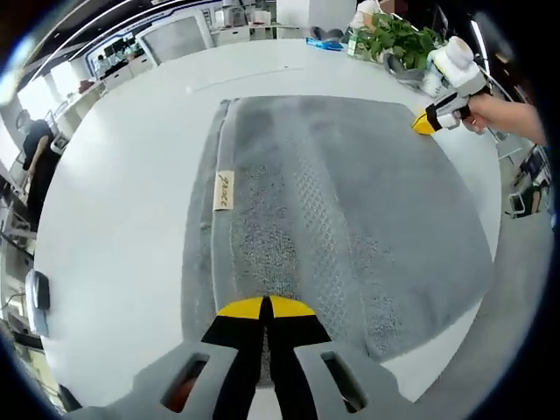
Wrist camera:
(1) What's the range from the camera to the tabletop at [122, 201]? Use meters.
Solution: 0.164 m
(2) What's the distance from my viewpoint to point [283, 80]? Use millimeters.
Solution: 300 mm
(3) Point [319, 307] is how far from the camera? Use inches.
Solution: 4.2 in
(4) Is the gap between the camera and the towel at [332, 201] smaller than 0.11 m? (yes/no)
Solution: No
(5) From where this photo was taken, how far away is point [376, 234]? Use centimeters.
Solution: 12.9 cm
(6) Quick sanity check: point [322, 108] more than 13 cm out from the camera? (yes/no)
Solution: Yes
